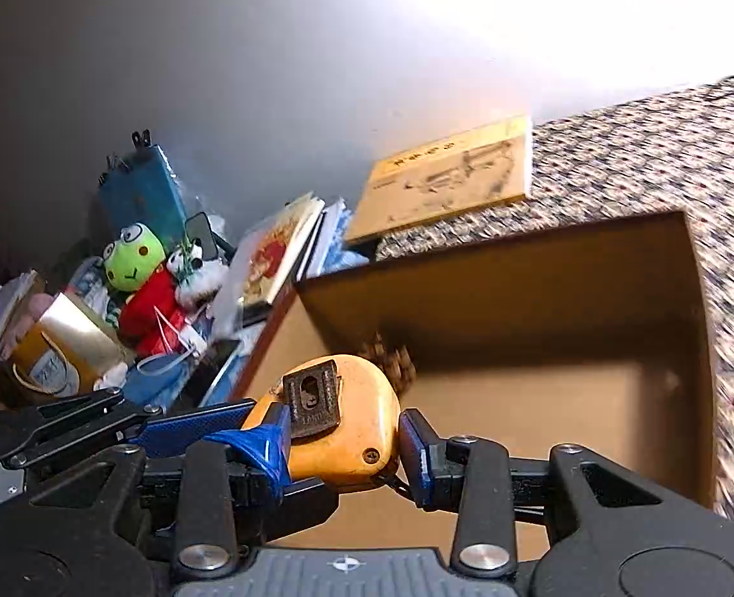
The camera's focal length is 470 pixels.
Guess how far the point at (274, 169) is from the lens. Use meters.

About 0.794 m from the camera.

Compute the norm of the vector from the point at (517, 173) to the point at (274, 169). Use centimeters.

My estimate is 44.0 cm.

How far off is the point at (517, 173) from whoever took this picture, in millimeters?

Depth: 514 mm.

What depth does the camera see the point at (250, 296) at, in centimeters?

Depth: 66.2 cm.

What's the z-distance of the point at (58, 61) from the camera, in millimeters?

Estimated at 715 mm.

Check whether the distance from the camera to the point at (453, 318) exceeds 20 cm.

yes

